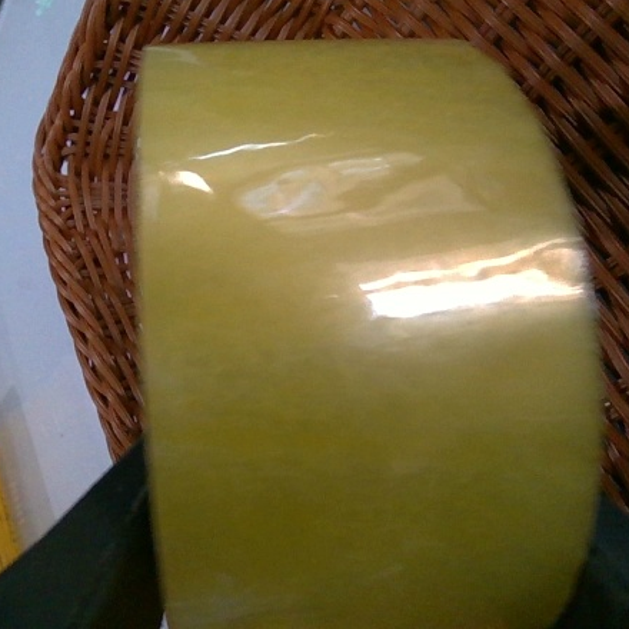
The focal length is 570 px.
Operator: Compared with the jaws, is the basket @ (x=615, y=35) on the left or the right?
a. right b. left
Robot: a
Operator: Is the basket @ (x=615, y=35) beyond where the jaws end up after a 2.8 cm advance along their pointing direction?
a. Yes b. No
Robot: a
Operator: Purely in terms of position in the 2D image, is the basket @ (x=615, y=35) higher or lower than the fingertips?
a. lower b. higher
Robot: b
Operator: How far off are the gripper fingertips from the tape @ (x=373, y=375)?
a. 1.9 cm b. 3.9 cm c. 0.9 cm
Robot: b
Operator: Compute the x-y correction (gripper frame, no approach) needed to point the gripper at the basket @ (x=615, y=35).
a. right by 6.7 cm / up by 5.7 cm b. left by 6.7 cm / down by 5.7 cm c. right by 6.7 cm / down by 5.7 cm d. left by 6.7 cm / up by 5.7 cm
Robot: a
